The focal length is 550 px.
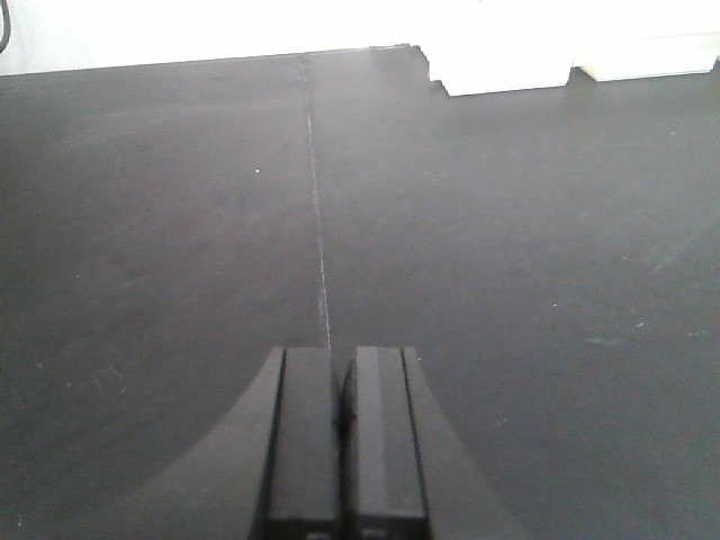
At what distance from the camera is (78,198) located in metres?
0.47

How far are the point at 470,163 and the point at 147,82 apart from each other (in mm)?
427

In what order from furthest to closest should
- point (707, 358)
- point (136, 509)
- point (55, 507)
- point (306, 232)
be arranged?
1. point (306, 232)
2. point (707, 358)
3. point (55, 507)
4. point (136, 509)

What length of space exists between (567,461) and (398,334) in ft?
0.36

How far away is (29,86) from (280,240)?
0.48 meters

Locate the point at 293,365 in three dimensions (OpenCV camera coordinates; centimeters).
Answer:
(-1.0, 2.2, 10.3)

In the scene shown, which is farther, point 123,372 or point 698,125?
point 698,125

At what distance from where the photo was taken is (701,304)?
0.33 m

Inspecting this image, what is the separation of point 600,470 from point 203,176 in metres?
0.38

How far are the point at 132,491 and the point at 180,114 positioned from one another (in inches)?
17.34

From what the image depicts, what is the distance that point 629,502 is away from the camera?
0.783ft

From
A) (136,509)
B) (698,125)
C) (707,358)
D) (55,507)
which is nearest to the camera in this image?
(136,509)

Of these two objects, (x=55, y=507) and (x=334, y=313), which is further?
(x=334, y=313)

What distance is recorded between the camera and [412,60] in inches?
27.92

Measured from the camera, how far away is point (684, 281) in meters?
0.34

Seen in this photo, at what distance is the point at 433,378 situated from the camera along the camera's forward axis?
29.6cm

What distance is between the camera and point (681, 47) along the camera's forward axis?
0.58 meters

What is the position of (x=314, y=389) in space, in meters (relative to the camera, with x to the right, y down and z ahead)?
(-0.006, 0.025, 0.097)

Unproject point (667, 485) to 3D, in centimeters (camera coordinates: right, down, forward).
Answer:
(14.1, 10.5, 24.5)

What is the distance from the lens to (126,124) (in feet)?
1.93

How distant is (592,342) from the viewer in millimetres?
305

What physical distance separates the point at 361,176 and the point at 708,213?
259mm
